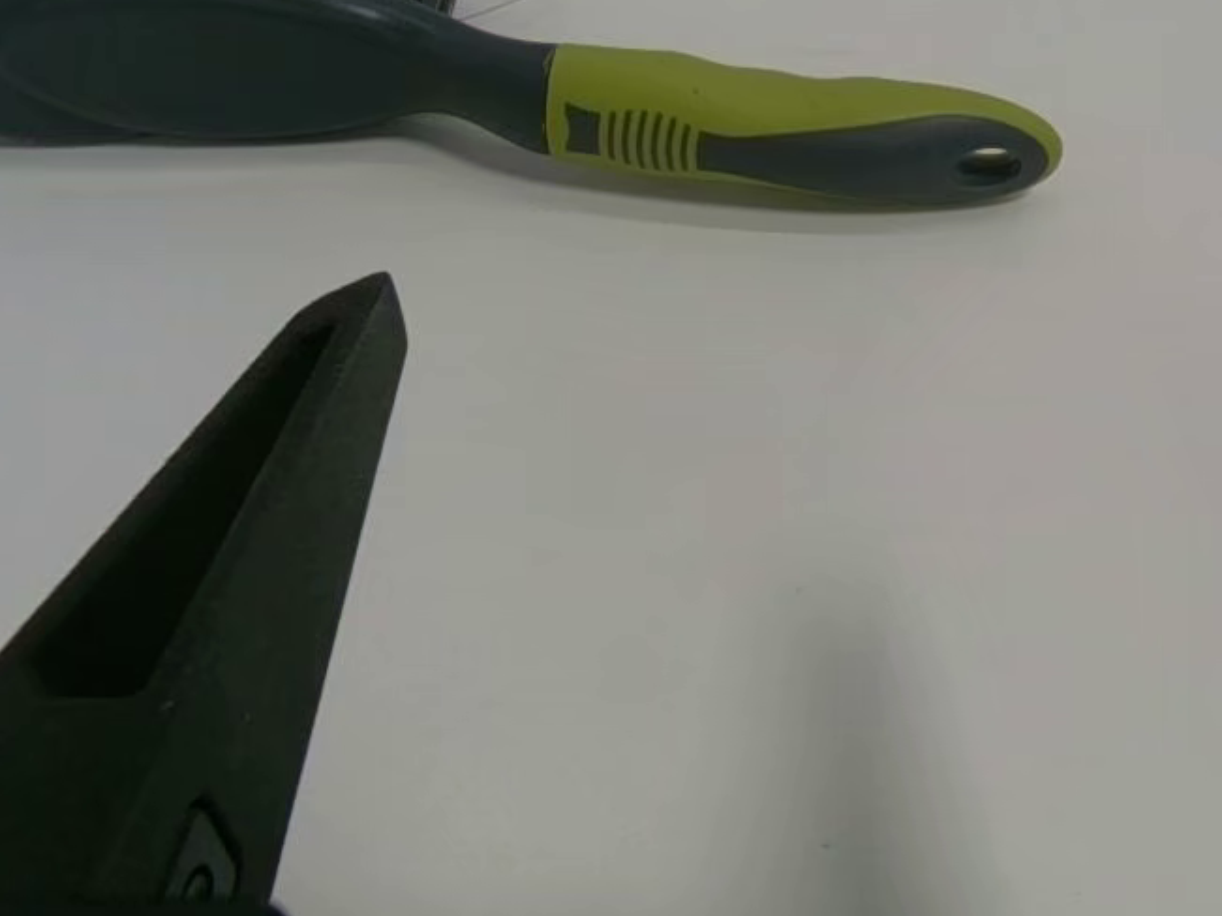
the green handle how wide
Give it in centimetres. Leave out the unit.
2.6
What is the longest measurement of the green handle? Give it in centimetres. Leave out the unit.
11.3
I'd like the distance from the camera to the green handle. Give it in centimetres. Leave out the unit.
26.5
